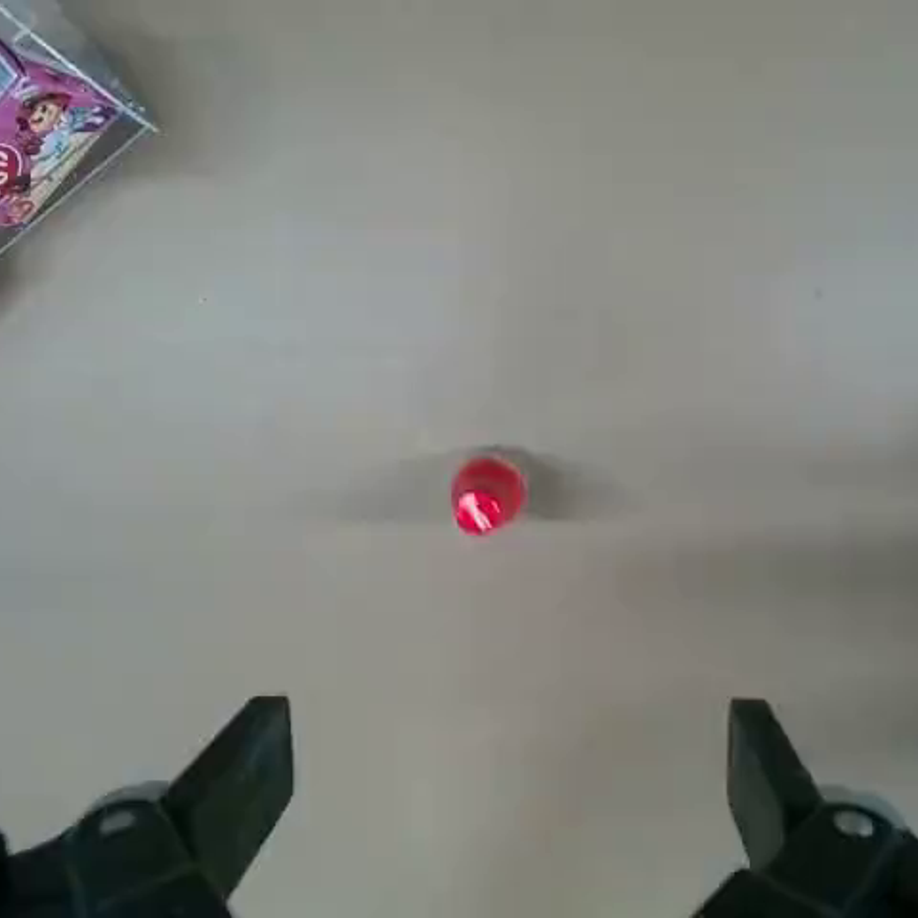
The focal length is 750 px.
How big is the sideways gap from the hand to the red bottle at (x=488, y=486), and which way?
(a) 4.3 centimetres right (b) 4.3 centimetres left
Answer:
b
With 20 centimetres more along my pointing direction, would I still be short of the red bottle at (x=488, y=486)?
(a) No (b) Yes
Answer:
b
